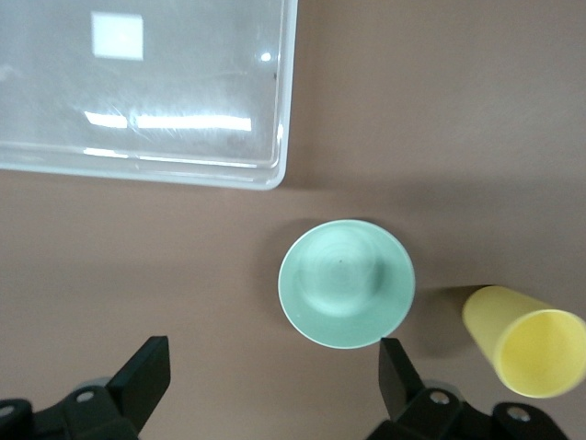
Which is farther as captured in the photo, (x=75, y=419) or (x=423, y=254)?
(x=423, y=254)

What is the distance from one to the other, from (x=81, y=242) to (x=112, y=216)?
0.043m

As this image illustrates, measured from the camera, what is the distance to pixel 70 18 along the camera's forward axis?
320 millimetres

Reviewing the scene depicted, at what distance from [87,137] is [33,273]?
15.3cm

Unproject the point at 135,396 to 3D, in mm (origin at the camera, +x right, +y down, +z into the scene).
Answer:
(-54, 60, 120)

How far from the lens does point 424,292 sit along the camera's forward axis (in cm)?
36.1

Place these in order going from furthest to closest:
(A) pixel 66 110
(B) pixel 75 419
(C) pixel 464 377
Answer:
(C) pixel 464 377 > (A) pixel 66 110 > (B) pixel 75 419

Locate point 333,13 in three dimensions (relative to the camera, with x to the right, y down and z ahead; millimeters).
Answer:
(36, -183, 315)

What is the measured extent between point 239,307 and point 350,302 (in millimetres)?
113

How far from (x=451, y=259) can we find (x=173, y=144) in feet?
0.964

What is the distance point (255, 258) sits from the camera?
0.357 m

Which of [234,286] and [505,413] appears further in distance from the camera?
[234,286]

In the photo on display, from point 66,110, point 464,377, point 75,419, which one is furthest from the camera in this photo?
point 464,377

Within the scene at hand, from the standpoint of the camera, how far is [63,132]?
0.338 meters

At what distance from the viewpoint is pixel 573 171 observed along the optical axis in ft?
1.099

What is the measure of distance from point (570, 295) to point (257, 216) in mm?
329

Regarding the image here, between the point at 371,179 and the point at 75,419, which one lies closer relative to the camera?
the point at 75,419

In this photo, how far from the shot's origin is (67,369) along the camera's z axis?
0.382 meters

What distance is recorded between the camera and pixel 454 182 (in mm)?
340

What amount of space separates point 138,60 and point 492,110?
12.94 inches

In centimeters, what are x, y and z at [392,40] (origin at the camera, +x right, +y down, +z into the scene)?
(8.9, -16.0, 31.8)

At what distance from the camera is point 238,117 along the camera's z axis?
333mm

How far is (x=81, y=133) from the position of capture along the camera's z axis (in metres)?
0.339
